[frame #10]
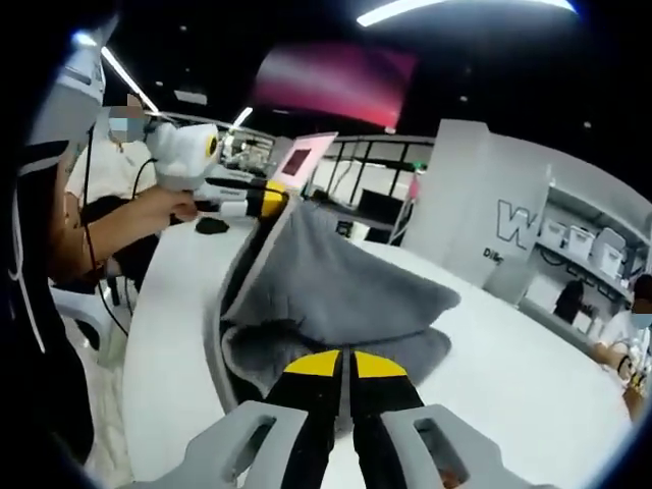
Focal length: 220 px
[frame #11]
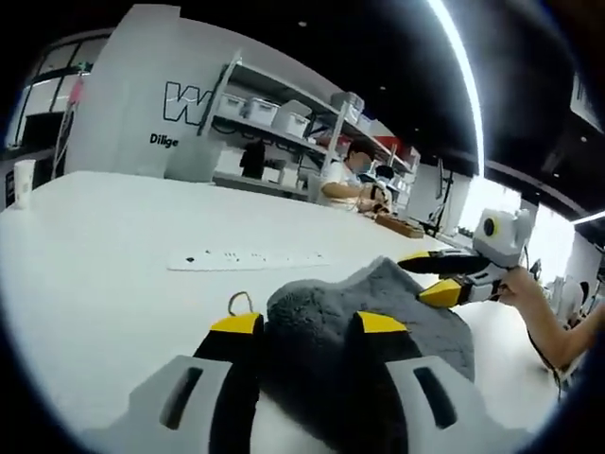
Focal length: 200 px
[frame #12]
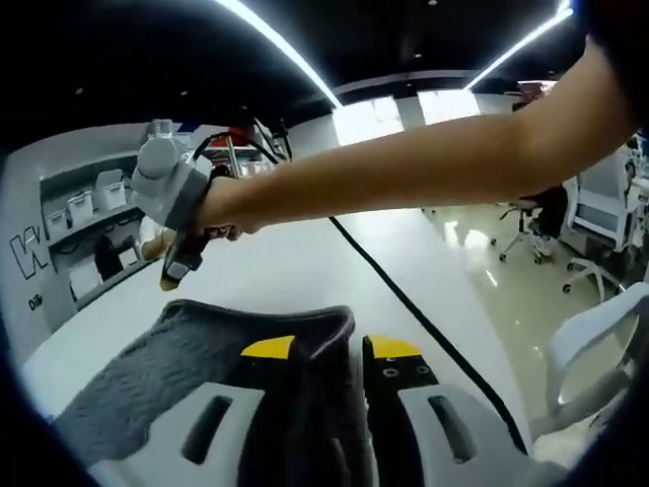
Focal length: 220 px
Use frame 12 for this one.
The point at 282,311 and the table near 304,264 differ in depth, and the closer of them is the point at 282,311.
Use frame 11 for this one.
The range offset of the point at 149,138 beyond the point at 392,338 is 159.3 cm.
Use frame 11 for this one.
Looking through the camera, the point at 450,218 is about 387.7 cm away.
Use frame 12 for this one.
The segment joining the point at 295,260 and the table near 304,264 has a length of 3.3 cm.
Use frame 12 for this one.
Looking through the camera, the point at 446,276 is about 20.8 cm away.
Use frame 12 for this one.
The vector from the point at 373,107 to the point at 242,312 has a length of 533.0 cm.
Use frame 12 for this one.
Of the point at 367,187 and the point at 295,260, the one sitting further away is the point at 295,260.
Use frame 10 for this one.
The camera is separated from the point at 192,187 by 18.7 cm.
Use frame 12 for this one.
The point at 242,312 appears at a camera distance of 22.3 cm.
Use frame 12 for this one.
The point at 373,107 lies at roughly 425.7 cm from the camera.
